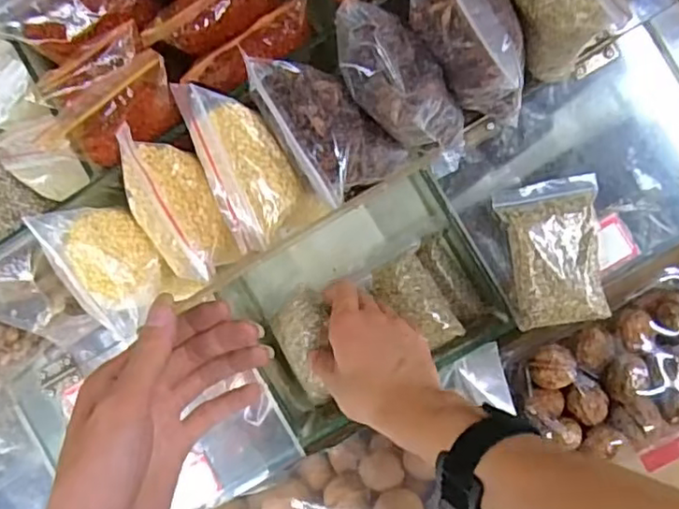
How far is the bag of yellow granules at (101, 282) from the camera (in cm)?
44.2
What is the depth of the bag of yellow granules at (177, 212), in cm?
41.0
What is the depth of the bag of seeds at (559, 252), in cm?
47.5
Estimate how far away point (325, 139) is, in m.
0.390
